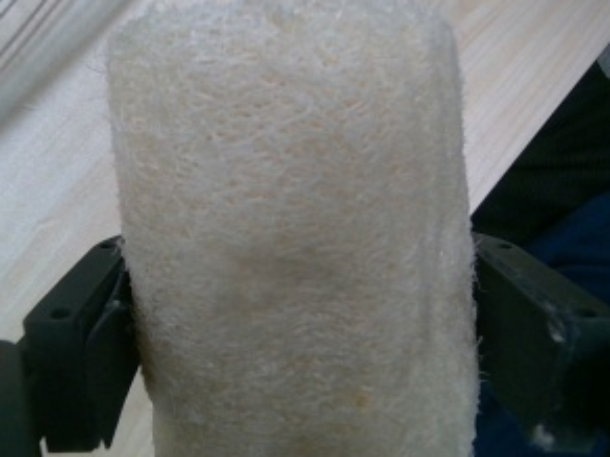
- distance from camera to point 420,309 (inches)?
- 2.9 inches.
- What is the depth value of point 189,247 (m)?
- 0.066 meters.
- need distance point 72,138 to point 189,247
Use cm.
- 12.6 centimeters.
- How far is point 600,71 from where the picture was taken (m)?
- 0.326 meters.
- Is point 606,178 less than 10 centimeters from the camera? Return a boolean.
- False
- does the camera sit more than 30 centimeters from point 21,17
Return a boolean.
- False
